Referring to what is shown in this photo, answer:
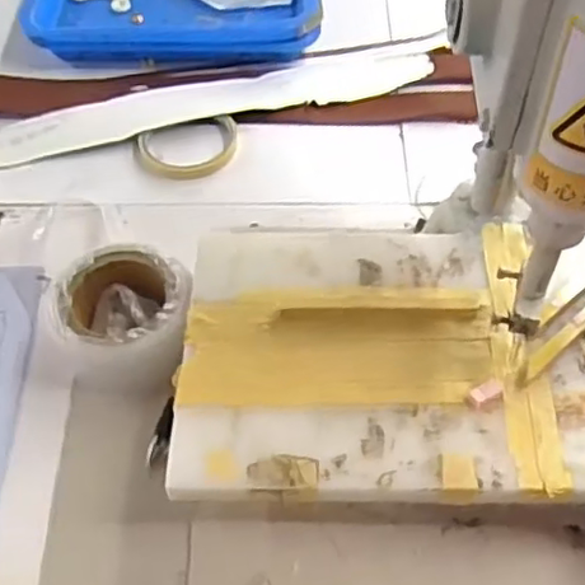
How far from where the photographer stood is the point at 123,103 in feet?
2.32

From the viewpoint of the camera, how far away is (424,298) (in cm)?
49.8

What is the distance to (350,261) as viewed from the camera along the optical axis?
524 mm

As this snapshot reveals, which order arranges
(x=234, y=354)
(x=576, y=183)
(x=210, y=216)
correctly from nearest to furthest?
(x=576, y=183) → (x=234, y=354) → (x=210, y=216)

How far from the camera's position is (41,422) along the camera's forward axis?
522 mm

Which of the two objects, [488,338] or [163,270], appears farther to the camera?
[163,270]

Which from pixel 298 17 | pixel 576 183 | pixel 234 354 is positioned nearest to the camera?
pixel 576 183

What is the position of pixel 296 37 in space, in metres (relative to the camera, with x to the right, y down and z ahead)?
(0.005, -0.241, 0.732)

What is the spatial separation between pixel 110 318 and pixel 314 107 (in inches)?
11.30

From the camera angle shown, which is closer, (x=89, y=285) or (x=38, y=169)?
(x=89, y=285)

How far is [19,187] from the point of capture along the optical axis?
655 millimetres

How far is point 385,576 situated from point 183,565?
126mm

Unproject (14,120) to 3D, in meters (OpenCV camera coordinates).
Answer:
(-0.248, -0.153, 0.696)

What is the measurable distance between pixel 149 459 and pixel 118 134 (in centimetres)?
32.1

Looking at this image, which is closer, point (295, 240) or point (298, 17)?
point (295, 240)

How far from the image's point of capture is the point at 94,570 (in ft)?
1.50

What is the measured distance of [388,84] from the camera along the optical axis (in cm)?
71.6

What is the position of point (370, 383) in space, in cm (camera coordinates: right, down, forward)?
(4.9, 5.8, 46.6)

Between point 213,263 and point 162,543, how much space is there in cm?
19.0

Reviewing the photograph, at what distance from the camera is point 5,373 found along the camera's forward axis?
1.795 feet

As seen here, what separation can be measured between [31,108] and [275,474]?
447 millimetres

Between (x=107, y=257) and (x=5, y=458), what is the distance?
6.16 inches

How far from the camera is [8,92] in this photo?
70.6 cm
